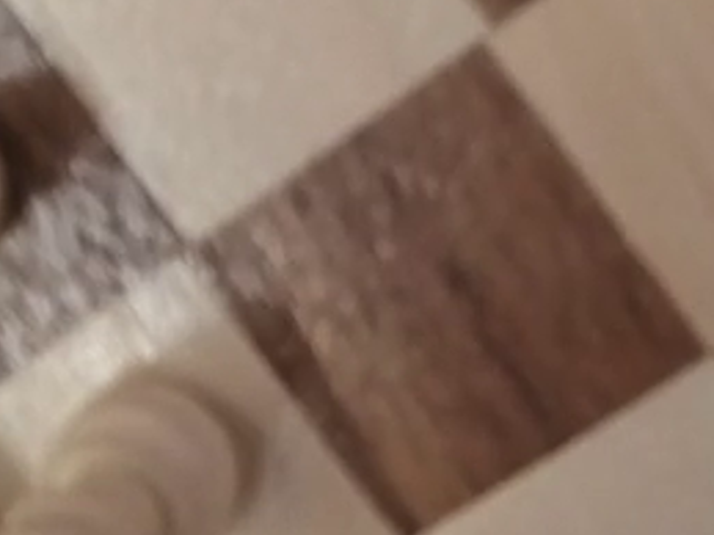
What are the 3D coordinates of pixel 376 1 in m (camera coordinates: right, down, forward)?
(0.001, -0.020, 0.106)

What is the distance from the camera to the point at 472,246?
0.11 m

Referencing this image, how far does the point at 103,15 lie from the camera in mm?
109

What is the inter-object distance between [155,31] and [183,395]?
0.099ft

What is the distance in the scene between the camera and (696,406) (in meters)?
0.11

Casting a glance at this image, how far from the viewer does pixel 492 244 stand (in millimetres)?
109

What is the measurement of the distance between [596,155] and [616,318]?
1.3 cm

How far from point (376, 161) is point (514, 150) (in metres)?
0.01

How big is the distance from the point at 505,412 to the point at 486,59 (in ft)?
0.09

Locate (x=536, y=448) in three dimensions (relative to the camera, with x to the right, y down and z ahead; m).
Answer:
(0.014, 0.015, 0.113)

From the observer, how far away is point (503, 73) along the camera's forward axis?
10.6 centimetres

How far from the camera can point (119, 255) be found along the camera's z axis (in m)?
0.11

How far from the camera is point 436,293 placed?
0.11 meters

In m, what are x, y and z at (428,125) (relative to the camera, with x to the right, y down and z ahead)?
(0.006, -0.011, 0.107)

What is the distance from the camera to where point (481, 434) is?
0.11 metres

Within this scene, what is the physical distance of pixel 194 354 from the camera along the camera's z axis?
115mm

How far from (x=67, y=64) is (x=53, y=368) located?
0.03 m
